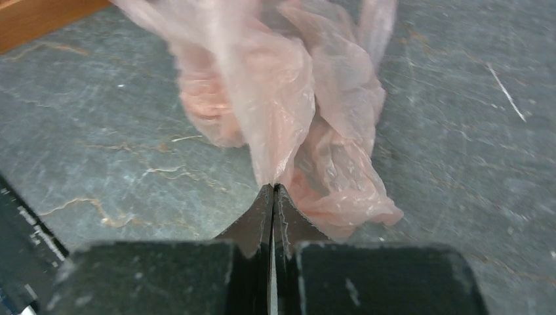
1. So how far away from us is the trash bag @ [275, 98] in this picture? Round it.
5 inches
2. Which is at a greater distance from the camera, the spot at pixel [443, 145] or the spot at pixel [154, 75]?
the spot at pixel [154, 75]
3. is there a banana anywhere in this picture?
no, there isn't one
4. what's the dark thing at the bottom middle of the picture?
the black gripper's fingers
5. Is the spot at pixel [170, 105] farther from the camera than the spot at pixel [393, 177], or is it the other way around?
the spot at pixel [170, 105]
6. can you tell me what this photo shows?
a black gripper is pointed at a crumpled, see-through pinkish plastic bag on a grey stone-look surface with tan veins, with a bit of orange-brown edge in the top left corner.
